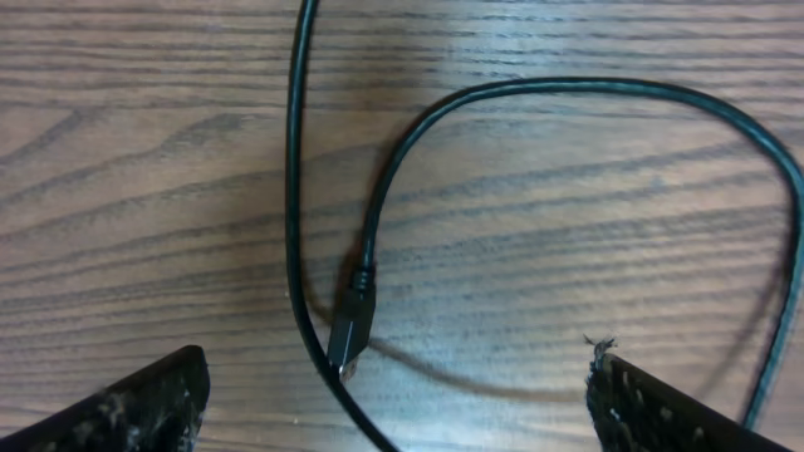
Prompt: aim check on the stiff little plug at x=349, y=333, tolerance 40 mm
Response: yes

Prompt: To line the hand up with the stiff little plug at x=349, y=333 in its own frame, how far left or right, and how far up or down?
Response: 17 mm left / 21 mm down

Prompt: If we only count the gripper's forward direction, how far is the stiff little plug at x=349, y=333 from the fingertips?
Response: 38 mm

